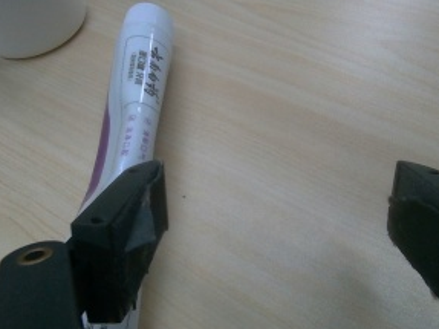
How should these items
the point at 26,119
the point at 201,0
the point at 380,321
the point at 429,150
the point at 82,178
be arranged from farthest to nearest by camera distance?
the point at 201,0
the point at 26,119
the point at 82,178
the point at 429,150
the point at 380,321

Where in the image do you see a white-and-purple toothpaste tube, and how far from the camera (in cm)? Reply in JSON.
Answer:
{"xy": [132, 98], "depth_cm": 14.5}

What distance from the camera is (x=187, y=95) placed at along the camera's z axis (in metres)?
0.181

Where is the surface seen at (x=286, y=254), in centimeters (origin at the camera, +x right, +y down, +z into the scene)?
(2.7, 3.6, 13.2)

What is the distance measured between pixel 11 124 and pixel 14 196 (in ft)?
0.157

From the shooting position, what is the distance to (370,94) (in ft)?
0.530

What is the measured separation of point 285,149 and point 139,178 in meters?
0.086

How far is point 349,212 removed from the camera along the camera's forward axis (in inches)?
5.31

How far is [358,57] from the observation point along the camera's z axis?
0.572 feet

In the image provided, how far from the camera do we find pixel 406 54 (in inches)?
6.68

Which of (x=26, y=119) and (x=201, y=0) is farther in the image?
(x=201, y=0)

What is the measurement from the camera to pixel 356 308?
11.8 centimetres

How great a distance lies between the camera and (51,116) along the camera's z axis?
190 mm

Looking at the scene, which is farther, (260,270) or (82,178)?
(82,178)

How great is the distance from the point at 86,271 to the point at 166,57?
0.123 metres

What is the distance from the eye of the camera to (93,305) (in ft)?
0.236

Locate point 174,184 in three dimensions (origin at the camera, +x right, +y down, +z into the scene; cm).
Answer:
(-2.0, 0.9, 15.6)

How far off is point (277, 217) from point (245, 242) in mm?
17
